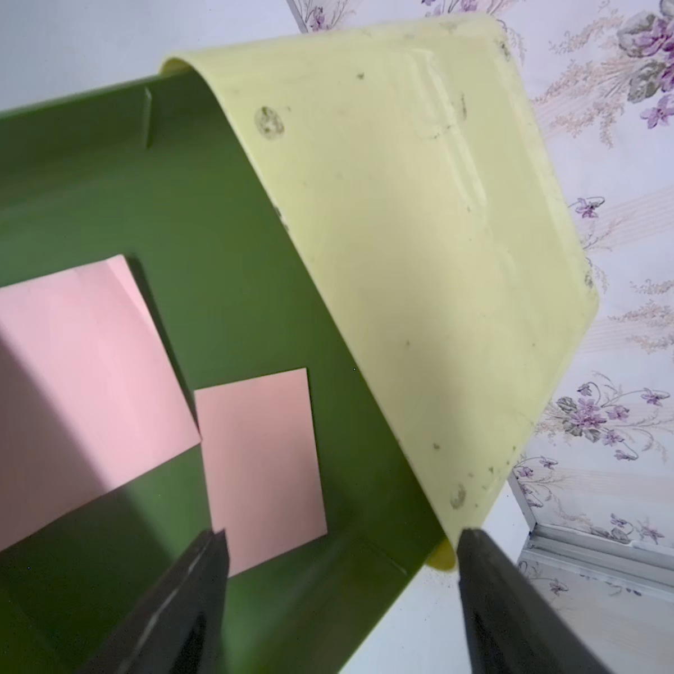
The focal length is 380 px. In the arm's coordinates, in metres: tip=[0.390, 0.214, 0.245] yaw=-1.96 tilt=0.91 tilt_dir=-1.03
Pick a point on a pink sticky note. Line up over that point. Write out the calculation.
Pink sticky note: pixel (27, 375)
Going straight down, the gripper lands at: (338, 550)
Offset right in the image ≈ -0.070 m
Offset up in the image ≈ 0.044 m
Image right, in the arm's axes = (cos(yaw), sin(yaw)) = (cos(-1.96), sin(-1.96)) = (-0.379, -0.925)
Image up, in the arm's axes = (-sin(yaw), cos(yaw)) = (0.925, -0.379)
Move = offset right * image right + offset up * image up = -0.070 * (-0.379, -0.925) + 0.044 * (0.925, -0.379) = (0.067, 0.048) m
Target = tip + move = (0.390, 0.214) + (0.067, 0.048) = (0.457, 0.262) m
Distance to move = sqrt(0.067^2 + 0.048^2) = 0.082 m
Lined up to begin with (within 0.02 m)? 0.082 >= 0.02, so no
